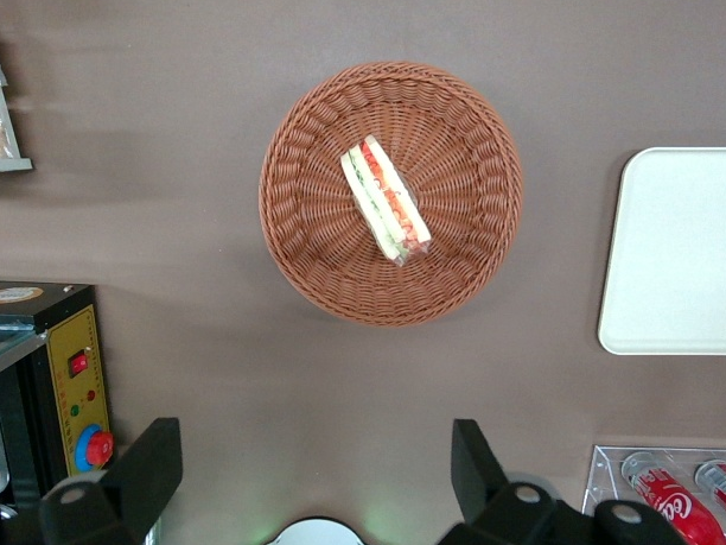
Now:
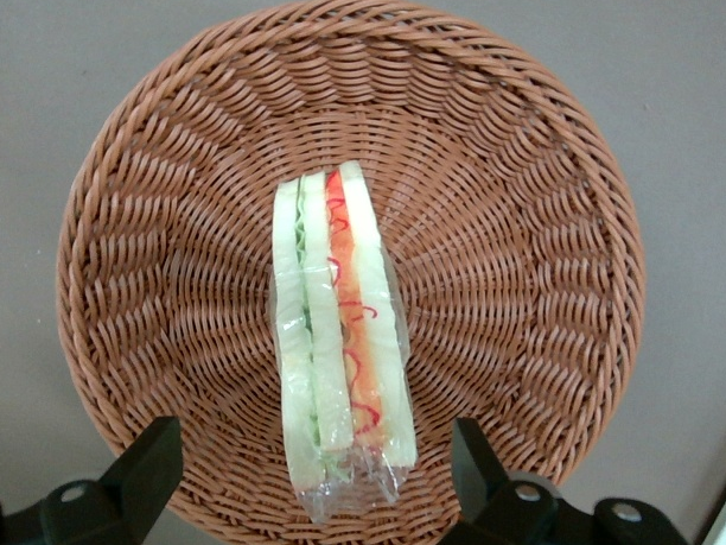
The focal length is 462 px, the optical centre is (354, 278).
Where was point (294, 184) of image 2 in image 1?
[348, 154]
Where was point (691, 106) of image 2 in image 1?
[522, 47]
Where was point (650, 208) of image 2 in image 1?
[520, 104]
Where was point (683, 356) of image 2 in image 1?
[564, 172]
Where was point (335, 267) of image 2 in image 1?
[378, 182]
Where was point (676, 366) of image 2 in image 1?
[562, 178]
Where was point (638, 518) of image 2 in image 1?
on the gripper
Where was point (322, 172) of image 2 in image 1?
[357, 145]
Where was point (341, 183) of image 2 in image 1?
[368, 147]
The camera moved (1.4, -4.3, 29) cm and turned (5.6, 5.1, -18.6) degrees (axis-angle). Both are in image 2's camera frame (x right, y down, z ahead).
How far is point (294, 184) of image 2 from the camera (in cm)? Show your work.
Match in image 1: (348, 154)
Lens distortion: small
Without the rotation = (348, 154) rotated by (-5.6, -5.1, 18.6) degrees = (340, 198)
Disparity in x = 340 - 294 = 46 px
Pixels from centre = 340 - 354 = -14 px
Depth = (focal length * move right - pixels from centre * move ahead) / disparity = (462 * 1.4 - (-14) * 29) / 46 = (646.8 - (-406)) / 46 = 1052.8 / 46 = 22.9 cm
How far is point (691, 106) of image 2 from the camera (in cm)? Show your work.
Match in image 1: (522, 47)
Lens distortion: small
Without the rotation = (522, 47) rotated by (-5.6, -5.1, 18.6) degrees = (525, 160)
Disparity in x = 525 - 691 = -166 px
Pixels from centre = 525 - 354 = 171 px
Depth = (focal length * move right - pixels from centre * move ahead) / disparity = (462 * 1.4 - 171 * 29) / (-166) = (646.8 - 4959) / (-166) = -4312.2 / (-166) = 26.0 cm
